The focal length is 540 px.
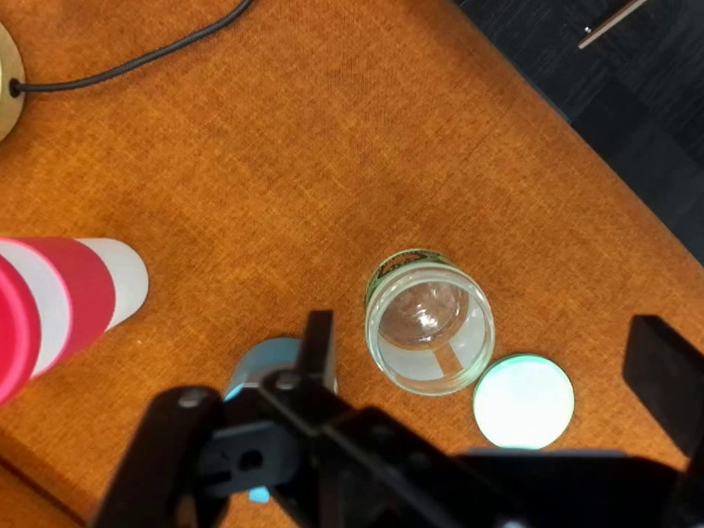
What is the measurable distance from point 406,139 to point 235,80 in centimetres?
14.0

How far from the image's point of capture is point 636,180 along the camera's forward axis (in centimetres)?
90.2

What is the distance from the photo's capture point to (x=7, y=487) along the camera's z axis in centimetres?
47.5

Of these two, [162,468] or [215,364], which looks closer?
[162,468]

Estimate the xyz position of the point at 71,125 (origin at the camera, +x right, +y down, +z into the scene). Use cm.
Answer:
(-21.6, -10.8, 43.2)

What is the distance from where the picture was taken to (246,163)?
1.421 ft

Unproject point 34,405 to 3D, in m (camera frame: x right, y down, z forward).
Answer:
(-0.267, 0.120, 0.472)

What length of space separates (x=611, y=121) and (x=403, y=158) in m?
0.624

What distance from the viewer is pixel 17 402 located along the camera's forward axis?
0.474 meters

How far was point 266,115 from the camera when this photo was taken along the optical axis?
1.400 feet

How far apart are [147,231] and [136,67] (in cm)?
12.4

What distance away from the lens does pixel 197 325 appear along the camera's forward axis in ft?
1.494

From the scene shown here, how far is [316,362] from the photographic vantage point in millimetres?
126

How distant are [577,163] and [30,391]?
1.633 ft

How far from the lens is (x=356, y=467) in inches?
3.43

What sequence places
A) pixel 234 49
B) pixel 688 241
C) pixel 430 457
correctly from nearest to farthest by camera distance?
pixel 430 457
pixel 234 49
pixel 688 241

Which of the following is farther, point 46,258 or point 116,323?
point 116,323
